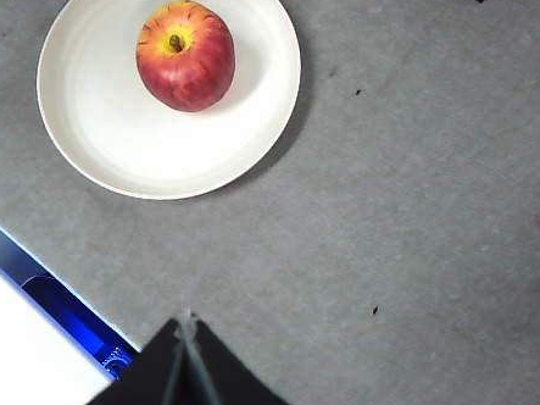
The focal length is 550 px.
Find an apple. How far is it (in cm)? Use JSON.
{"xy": [185, 55], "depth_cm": 37.3}
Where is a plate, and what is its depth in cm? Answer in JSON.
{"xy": [145, 149], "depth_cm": 42.4}
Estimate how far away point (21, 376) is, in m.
0.397
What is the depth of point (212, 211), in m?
0.414
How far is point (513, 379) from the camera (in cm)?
36.8
